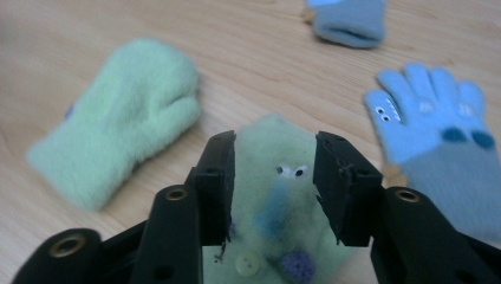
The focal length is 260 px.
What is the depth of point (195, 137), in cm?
17.2
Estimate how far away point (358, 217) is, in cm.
6.9
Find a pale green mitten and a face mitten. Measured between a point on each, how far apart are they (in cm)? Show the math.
Pale green mitten: at (282, 250), depth ≈ 10.1 cm
Face mitten: at (136, 109), depth ≈ 15.6 cm
Offset in the image plane ≈ 10.3 cm
Depth offset = 15.6 − 10.1 = 5.5 cm
Distance = √(offset in the image plane² + depth offset²) = √(10.3² + 5.5²) = 11.7 cm
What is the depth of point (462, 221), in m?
0.130
